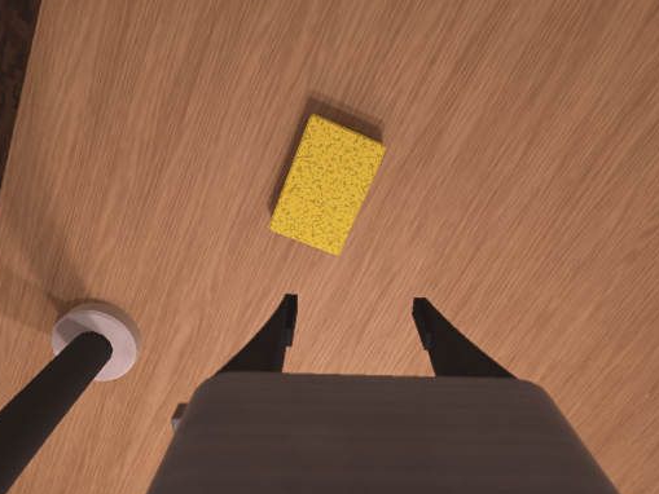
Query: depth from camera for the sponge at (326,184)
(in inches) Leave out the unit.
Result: 15.1
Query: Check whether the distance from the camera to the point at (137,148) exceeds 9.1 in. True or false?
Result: true
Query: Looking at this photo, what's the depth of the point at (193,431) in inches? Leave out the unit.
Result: 2.7
